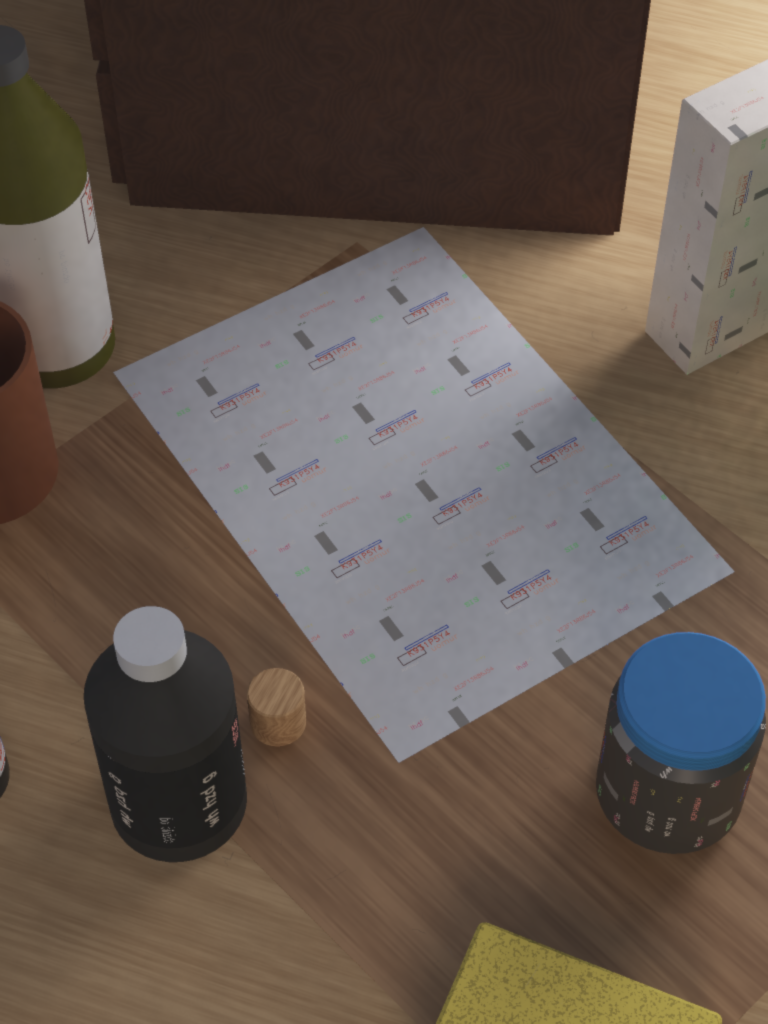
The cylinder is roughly 3 centimeters across.
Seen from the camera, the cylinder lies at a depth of 95 centimeters.
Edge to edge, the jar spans 7 centimeters.
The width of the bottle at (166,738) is 6 centimeters.
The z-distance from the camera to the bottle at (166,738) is 85 centimeters.
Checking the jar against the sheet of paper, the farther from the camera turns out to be the sheet of paper.
